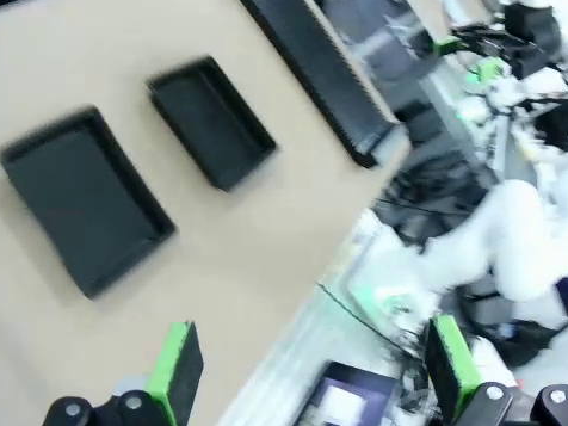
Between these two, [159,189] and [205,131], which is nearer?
[159,189]

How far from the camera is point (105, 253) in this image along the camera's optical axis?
45.7 cm

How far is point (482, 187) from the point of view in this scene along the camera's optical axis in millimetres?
1932

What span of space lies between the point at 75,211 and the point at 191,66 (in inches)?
11.08

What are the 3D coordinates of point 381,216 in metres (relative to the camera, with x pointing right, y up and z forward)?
(0.518, -0.021, 2.264)

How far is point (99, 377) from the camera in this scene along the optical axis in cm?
40.8

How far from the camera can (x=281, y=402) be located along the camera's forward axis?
70.9 centimetres

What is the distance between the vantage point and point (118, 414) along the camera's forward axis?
98 mm

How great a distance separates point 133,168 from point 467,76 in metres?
1.863

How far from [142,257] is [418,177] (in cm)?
194.4

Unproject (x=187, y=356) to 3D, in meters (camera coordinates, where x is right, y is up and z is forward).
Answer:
(-0.031, -0.045, 0.129)

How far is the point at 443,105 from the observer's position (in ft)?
5.329

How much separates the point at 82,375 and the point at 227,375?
0.601ft

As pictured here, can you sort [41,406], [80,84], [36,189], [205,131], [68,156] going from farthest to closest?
[205,131], [80,84], [68,156], [36,189], [41,406]

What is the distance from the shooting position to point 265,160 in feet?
2.075

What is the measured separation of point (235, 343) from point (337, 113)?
18.89 inches

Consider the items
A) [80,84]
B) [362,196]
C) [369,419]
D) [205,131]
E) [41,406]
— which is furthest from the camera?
[362,196]

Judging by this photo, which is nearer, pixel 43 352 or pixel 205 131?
pixel 43 352

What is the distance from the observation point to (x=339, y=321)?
0.863 m

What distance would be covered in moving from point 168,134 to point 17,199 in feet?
0.758

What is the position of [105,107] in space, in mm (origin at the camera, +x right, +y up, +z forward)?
(-232, 133, 515)

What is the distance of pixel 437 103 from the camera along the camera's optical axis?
5.346 ft

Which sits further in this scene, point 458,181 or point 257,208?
point 458,181
